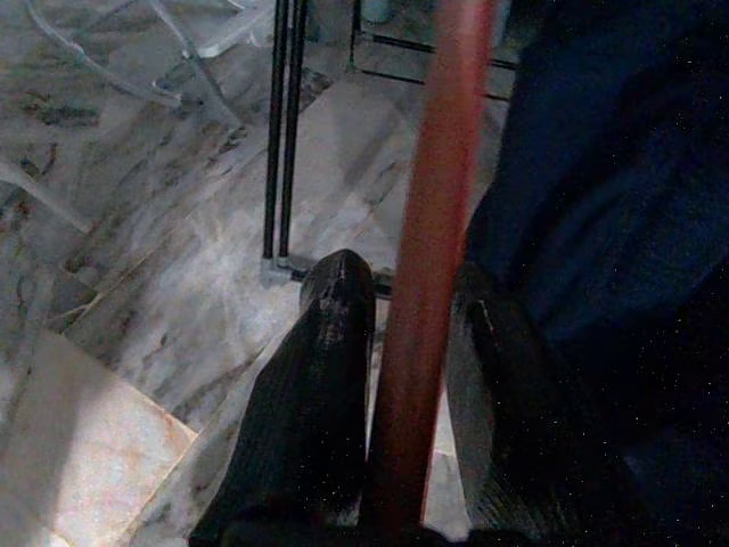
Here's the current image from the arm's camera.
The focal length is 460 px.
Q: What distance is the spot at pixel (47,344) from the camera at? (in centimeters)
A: 76.4 centimeters.
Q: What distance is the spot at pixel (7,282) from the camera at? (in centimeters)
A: 80.7 centimeters.
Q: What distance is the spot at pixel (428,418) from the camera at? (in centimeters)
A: 7.3 centimeters.
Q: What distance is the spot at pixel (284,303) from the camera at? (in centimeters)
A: 82.8 centimeters.
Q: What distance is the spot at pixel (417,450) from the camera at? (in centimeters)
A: 7.1 centimeters.
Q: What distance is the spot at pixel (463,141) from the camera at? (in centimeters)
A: 8.5 centimeters.
